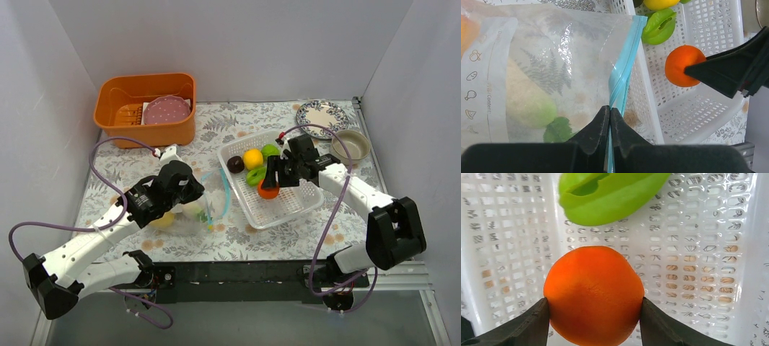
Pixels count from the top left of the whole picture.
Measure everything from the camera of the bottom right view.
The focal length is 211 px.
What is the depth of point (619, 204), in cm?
16.3
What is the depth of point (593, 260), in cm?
13.1
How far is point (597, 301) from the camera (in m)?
0.124
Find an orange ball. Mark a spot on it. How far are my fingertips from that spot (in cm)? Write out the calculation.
Where the fingertips would meet: pixel (596, 303), depth: about 14.9 cm
Orange ball: pixel (593, 298), depth: about 12.4 cm
Ahead = object depth - fingertip depth = 12.4 - 14.9 = -2.5 cm
Right of the fingertips: about -0.1 cm
Down from the fingertips: about -0.6 cm
Total distance = sqrt(ahead^2 + right^2 + down^2) = sqrt((-2.5)^2 + (-0.1)^2 + (-0.6)^2) = 2.6 cm
